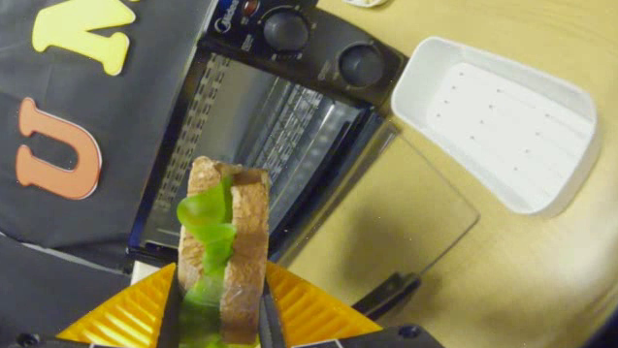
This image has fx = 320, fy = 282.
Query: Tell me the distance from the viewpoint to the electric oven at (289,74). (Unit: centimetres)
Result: It's roughly 23.5 centimeters from the lens.
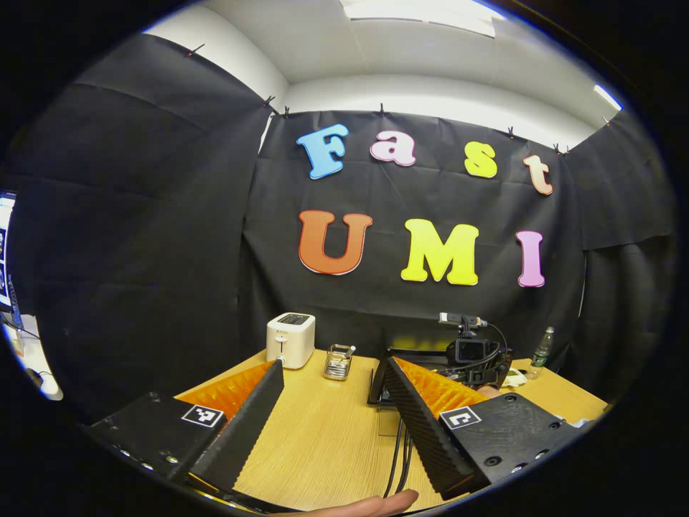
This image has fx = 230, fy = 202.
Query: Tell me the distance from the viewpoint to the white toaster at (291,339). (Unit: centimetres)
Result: It's roughly 58.7 centimeters from the lens.
